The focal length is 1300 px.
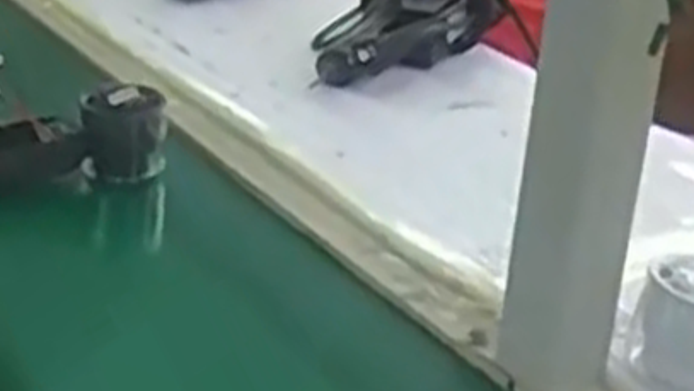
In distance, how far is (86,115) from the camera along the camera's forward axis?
85.4cm

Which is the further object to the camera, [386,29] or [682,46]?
[682,46]

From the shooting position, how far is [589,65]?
593 mm

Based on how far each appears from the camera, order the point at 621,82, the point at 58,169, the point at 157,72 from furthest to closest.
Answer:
the point at 157,72 → the point at 58,169 → the point at 621,82

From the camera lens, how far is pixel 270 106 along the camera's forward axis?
0.955 m

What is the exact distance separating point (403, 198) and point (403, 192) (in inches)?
0.43

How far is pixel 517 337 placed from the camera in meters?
0.658

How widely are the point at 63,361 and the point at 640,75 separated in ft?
1.387

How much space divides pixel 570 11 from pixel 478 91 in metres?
0.389

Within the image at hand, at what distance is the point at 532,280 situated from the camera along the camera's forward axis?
0.643 metres

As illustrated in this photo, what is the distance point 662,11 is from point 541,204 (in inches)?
4.16

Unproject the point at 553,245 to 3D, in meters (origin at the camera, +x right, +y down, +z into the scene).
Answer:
(0.099, 0.024, 0.633)

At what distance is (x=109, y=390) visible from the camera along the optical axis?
2.744 feet

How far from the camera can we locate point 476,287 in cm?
72.3

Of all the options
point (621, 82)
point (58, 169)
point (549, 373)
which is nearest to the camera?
point (621, 82)

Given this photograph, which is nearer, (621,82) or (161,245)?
(621,82)

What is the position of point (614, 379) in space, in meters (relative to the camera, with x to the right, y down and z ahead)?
(0.132, 0.091, 0.659)

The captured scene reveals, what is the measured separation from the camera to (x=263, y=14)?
1.184 metres

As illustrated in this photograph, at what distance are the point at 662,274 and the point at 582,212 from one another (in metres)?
0.053

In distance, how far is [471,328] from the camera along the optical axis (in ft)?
2.278

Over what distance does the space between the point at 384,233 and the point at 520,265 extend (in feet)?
0.451

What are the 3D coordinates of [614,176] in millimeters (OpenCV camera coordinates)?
(125, -9, 618)

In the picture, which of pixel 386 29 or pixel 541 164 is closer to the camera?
pixel 541 164
